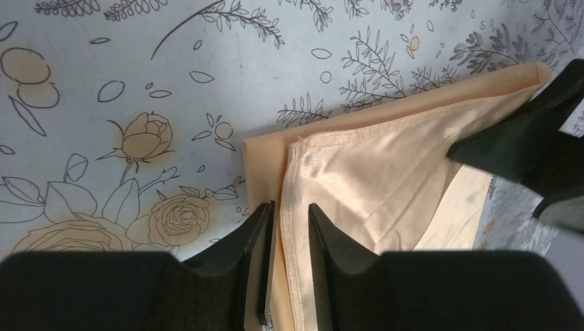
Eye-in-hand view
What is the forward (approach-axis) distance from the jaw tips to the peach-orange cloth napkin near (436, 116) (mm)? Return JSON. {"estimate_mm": 70}
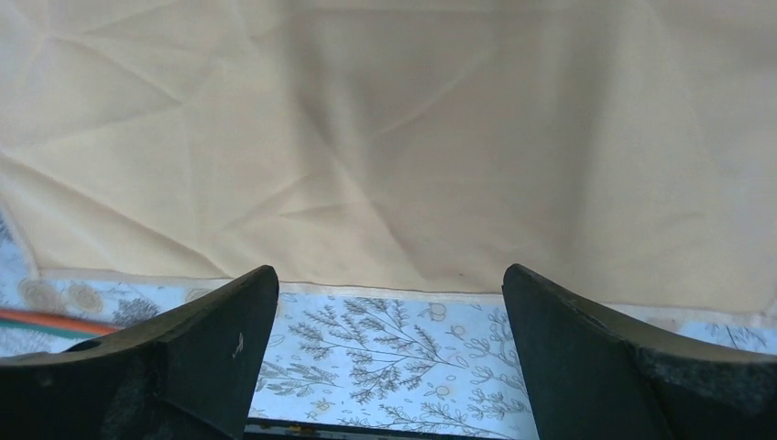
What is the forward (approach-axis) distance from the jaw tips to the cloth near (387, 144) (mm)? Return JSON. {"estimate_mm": 84}
